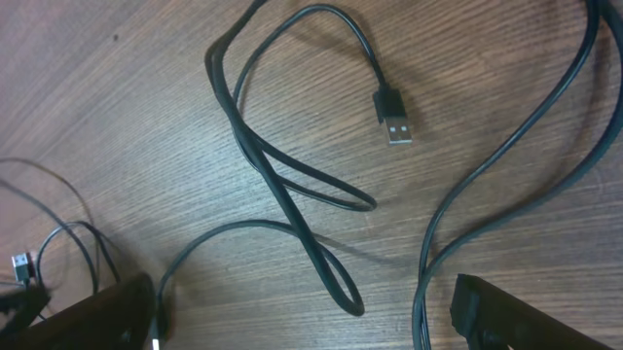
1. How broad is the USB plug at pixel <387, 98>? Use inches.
0.5 inches.
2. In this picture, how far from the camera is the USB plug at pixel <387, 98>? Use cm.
15.9 centimetres.
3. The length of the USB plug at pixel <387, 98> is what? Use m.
0.030 metres.
